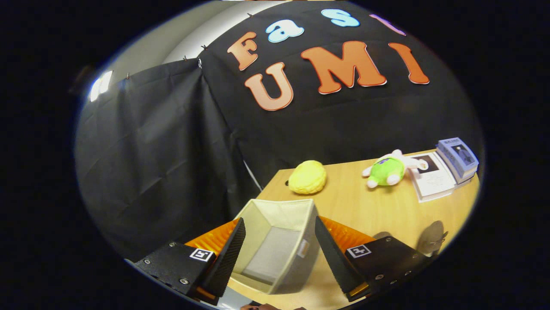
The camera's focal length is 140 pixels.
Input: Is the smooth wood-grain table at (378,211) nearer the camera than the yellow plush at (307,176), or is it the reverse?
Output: smooth wood-grain table
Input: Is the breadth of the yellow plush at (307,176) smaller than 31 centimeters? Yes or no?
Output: yes
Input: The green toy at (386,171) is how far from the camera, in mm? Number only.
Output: 350
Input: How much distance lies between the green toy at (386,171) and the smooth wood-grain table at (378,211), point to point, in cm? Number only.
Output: 14.5
